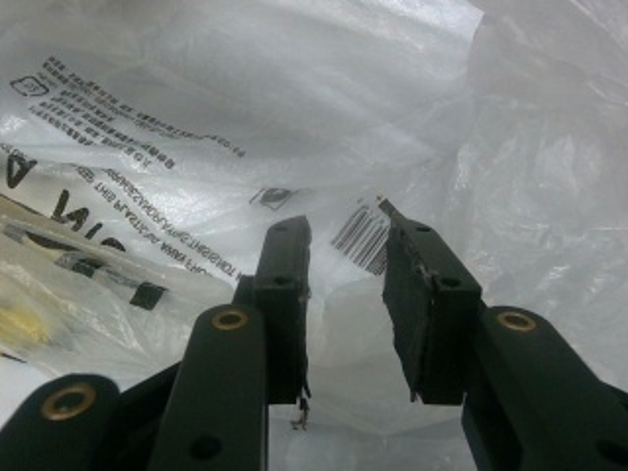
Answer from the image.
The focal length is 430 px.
Let me check the distance from the surface at <199, 338> to the surface at <87, 324>.
Estimated: 10 cm.
Judging from the image, how far is the surface at <156, 256> from the surface at <279, 301>?
Approximately 11 cm.
Can you estimate how far the surface at <114, 297> is from the surface at <556, 348>?
About 14 cm apart.
Find the distance between the surface at <114, 297> and the camera.
Approximately 16 cm.
